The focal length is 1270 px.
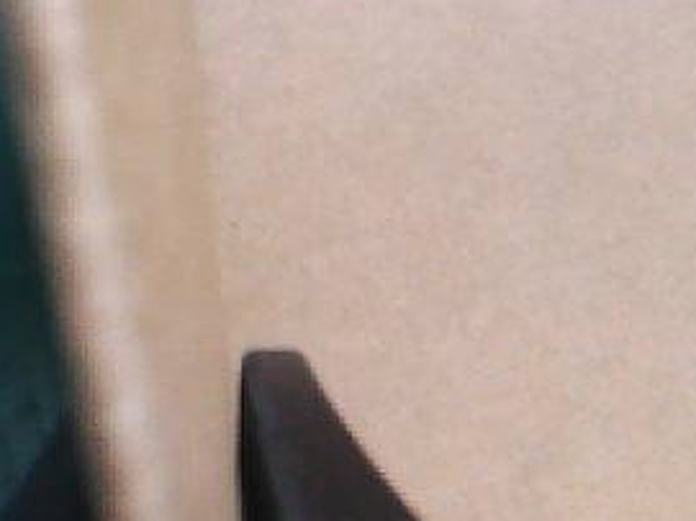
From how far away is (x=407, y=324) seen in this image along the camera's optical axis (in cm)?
18.7

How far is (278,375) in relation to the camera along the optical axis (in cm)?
11.1

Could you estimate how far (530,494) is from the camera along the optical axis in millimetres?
198

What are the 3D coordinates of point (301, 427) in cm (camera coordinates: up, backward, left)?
(-1.3, -10.2, 0.4)

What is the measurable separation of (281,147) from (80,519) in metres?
0.096

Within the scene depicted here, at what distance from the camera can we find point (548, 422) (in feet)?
0.643

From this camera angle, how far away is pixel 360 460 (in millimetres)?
97

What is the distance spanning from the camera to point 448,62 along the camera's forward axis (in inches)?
7.12

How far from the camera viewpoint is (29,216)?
0.587 feet

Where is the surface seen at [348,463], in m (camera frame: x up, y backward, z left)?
(-0.015, -0.096, 0.000)

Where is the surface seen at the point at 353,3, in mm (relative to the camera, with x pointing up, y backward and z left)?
(36, -176, -1)

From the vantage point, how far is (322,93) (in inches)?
6.99

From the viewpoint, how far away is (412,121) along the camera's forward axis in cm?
18.1
